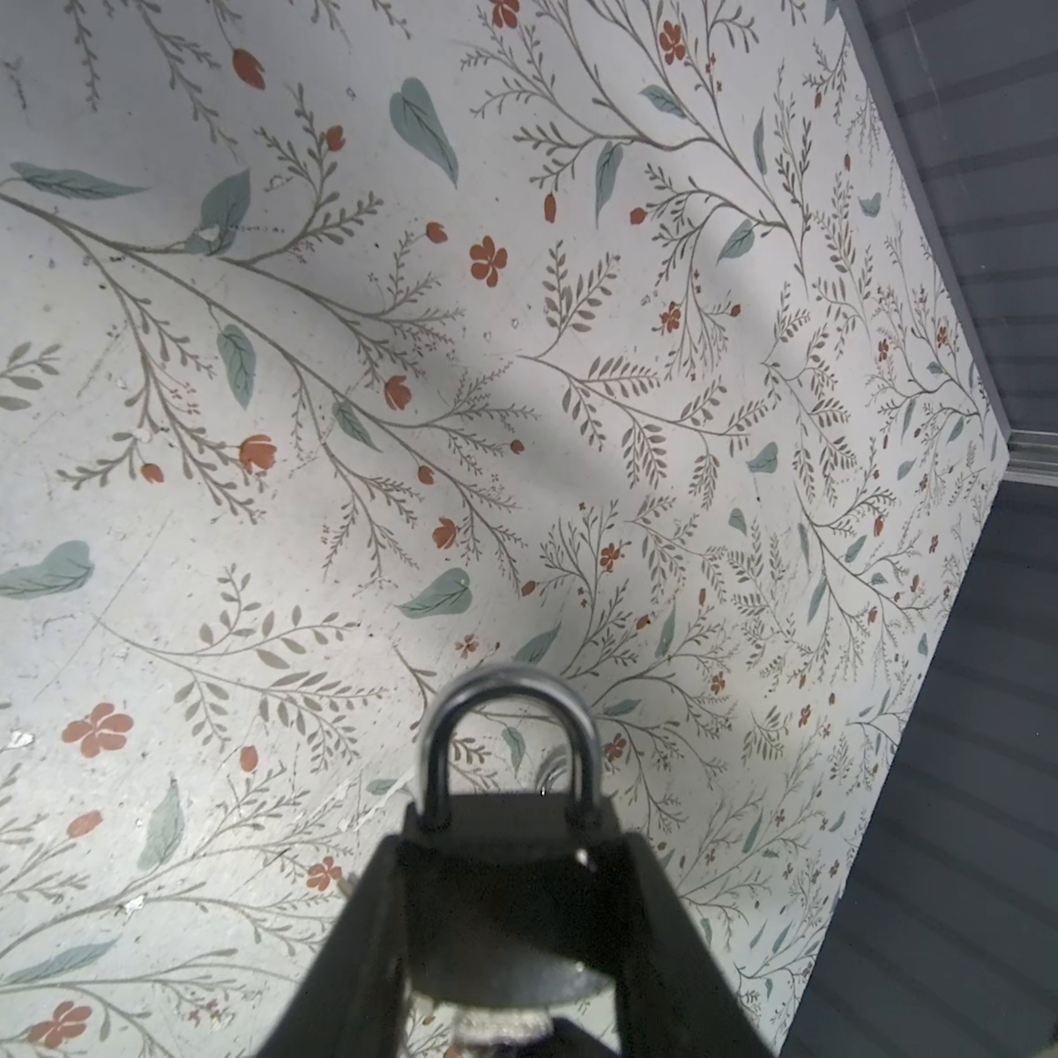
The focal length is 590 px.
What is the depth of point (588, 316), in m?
0.262
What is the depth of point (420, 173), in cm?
20.8
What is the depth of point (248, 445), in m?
0.192
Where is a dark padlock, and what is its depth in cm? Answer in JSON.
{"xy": [516, 931], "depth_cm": 8.6}
